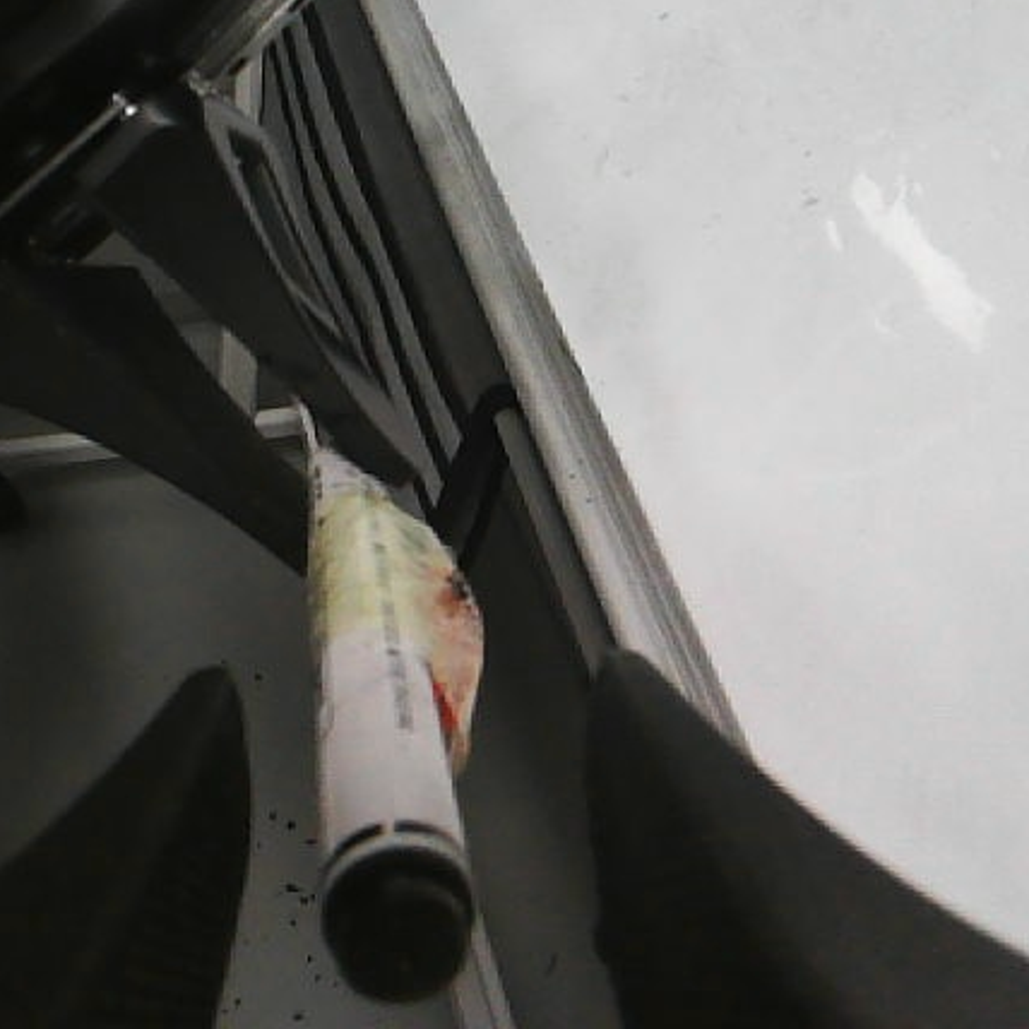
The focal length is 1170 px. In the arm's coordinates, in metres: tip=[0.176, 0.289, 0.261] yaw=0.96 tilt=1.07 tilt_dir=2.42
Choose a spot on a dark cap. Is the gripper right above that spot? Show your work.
Dark cap: at (395, 917)
Going straight down, the gripper lands at: (429, 746)
Gap right in the image ≈ -0.004 m
Gap up in the image ≈ -0.019 m
Image right, in the arm's axes = (cos(yaw), sin(yaw)) = (cos(0.96), sin(0.96)) = (0.574, 0.819)
Image up, in the arm's axes = (-sin(yaw), cos(yaw)) = (-0.819, 0.574)
Move = gap right × image right + gap up × image up = -0.004 × (0.574, 0.819) + (-0.019) × (-0.819, 0.574) = (0.013, -0.014) m
Target = tip + move = (0.176, 0.289) + (0.013, -0.014) = (0.189, 0.275) m
Length of the move = √(0.013² + (-0.014)²) = 0.019 m
Lined up (within 0.02 m)? 0.019 < 0.02, so yes
